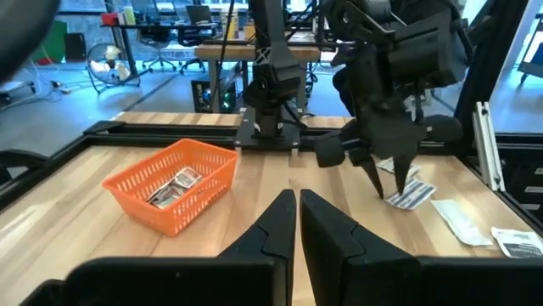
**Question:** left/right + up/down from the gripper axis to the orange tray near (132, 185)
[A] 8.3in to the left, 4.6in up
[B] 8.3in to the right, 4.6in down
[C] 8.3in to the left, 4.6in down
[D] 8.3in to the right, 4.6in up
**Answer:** C

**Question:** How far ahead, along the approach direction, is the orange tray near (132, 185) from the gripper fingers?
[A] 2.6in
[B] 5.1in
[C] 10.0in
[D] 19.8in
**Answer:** C

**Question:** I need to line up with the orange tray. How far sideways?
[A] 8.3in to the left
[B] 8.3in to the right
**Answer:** A

